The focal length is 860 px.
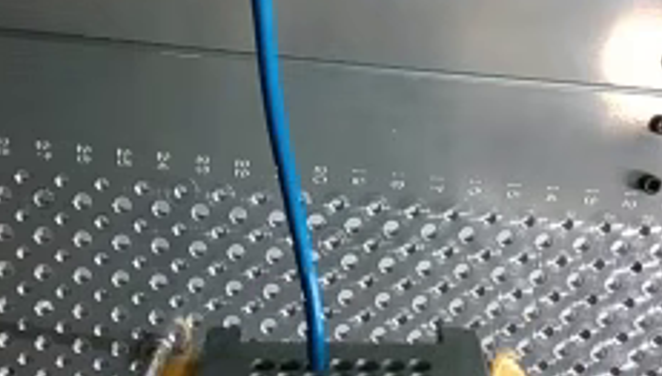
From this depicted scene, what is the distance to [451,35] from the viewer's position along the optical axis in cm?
42.8

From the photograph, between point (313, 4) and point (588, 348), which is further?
point (588, 348)

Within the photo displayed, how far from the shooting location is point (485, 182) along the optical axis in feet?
1.456

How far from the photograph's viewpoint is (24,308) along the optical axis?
0.456 meters

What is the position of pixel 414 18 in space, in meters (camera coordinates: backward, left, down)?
(-0.426, -0.040, -0.081)

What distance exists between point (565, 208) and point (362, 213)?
0.345ft

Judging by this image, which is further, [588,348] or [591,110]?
[588,348]

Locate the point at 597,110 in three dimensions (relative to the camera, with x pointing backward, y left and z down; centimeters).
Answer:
(-43.6, -13.3, -3.8)

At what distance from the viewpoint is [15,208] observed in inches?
17.48

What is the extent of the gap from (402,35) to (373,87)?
28 millimetres

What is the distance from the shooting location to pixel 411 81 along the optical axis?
0.432 meters

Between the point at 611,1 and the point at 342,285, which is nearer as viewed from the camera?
the point at 611,1

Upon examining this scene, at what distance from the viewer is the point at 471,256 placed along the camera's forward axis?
45.2 centimetres

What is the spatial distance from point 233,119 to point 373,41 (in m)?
0.079

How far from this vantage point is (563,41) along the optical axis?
0.429 meters

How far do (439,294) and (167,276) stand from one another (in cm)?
14.5

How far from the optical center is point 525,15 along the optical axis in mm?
426

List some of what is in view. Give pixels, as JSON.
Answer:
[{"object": "cable", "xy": [279, 127]}]
